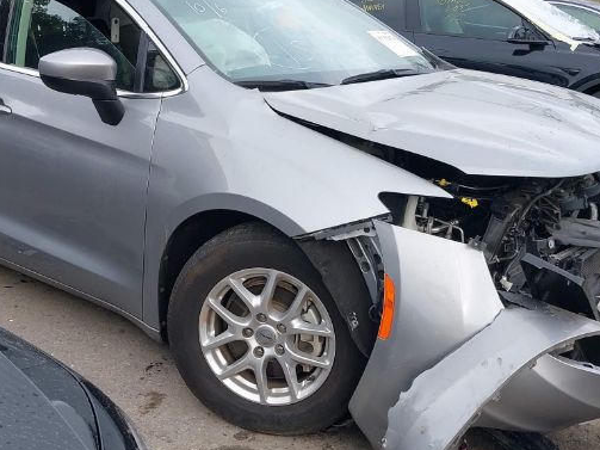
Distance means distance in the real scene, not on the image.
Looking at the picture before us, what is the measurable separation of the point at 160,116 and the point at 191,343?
88 cm

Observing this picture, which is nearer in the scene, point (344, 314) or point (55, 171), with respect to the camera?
point (344, 314)

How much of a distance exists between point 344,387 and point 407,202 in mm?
680

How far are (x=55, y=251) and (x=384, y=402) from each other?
164 centimetres

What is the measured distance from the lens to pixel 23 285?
4.27m

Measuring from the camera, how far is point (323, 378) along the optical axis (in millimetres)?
2852

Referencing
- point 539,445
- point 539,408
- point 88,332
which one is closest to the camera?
point 539,408

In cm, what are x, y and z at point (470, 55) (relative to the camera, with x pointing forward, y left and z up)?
(725, -153, 153)

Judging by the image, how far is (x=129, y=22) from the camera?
10.4 ft

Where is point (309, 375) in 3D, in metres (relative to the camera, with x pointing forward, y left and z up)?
(2.96, -0.03, -0.55)

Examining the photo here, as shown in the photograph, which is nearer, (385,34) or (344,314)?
(344,314)

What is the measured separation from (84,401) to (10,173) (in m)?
2.03

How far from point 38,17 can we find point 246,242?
5.16 feet

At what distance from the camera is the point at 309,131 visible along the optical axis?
2837mm

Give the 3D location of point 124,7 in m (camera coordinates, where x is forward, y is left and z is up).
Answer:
(3.19, 0.72, 0.90)

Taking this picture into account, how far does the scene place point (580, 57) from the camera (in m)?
7.16

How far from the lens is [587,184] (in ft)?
10.9

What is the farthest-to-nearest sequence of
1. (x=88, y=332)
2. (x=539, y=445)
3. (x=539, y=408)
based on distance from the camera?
(x=88, y=332) → (x=539, y=445) → (x=539, y=408)

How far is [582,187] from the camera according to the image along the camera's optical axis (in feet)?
10.8

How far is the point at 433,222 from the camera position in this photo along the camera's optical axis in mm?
2883

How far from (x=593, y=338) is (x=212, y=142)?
1.45m

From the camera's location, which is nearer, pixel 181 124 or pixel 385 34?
pixel 181 124

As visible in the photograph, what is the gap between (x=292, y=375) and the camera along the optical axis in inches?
115
